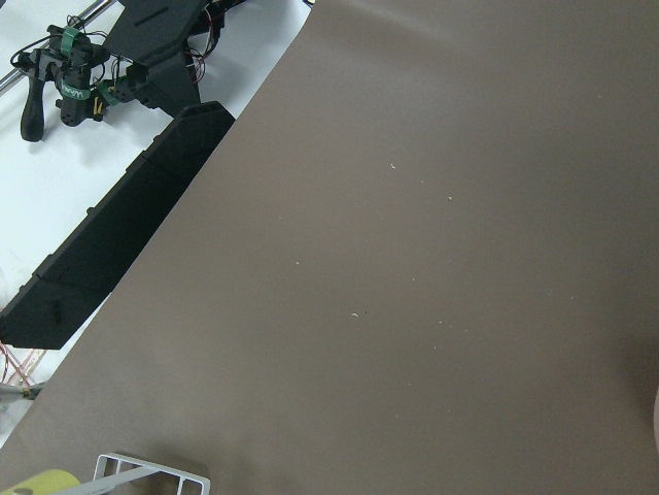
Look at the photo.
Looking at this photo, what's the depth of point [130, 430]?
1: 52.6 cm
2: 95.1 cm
1
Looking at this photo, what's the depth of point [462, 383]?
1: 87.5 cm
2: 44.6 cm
2
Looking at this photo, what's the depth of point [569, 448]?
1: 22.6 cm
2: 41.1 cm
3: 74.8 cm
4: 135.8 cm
2
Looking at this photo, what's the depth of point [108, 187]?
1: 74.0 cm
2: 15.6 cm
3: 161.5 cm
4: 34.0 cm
1
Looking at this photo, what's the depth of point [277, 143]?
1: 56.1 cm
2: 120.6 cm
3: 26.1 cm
1
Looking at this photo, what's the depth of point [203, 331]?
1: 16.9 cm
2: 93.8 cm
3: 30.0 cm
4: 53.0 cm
4
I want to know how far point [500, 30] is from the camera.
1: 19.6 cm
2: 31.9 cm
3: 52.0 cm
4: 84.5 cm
3
